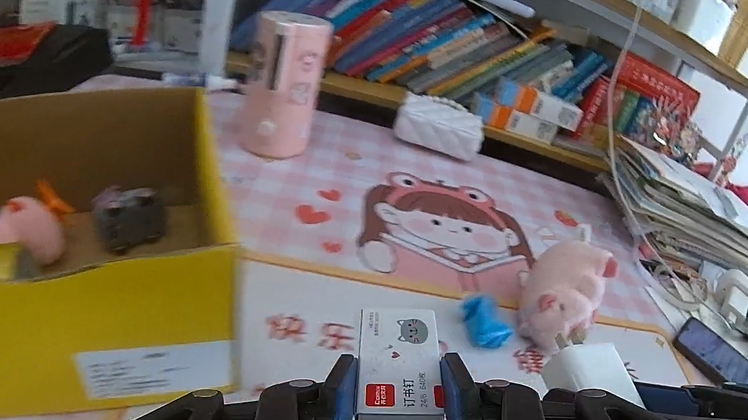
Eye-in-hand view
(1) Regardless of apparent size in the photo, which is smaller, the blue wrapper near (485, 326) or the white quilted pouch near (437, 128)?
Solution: The blue wrapper
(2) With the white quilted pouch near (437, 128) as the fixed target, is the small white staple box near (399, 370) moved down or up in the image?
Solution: Up
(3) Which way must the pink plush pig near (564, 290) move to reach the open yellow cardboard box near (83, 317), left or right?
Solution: Left
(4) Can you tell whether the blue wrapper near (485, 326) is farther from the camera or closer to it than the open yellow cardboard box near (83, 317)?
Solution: Farther
